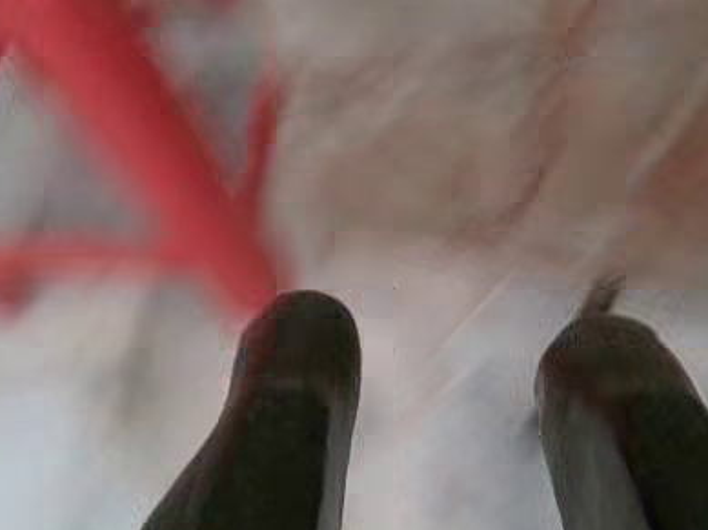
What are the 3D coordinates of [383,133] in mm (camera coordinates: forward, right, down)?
(447, 17, -78)

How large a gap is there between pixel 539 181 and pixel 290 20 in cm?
17.0

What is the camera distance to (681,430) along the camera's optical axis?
0.226 feet

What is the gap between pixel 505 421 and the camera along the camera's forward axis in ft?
2.286

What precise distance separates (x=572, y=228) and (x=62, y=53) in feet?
1.126

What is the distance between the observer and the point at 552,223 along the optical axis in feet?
1.553

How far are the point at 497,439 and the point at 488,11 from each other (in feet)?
1.471

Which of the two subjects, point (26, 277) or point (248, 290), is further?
point (26, 277)

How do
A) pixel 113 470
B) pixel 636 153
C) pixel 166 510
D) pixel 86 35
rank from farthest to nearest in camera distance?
pixel 113 470 > pixel 86 35 > pixel 636 153 > pixel 166 510

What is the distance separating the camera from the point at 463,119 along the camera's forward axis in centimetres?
41.7

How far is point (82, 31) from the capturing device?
18.70 inches

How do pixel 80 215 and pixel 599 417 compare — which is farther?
pixel 80 215

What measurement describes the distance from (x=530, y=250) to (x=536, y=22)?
0.193 m

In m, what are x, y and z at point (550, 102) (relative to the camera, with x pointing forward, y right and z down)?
(0.388, 0.102, -0.085)

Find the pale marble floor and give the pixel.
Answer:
(31,485)

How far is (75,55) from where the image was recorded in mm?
486

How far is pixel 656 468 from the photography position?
0.065 metres

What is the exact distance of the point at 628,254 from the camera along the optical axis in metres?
0.479
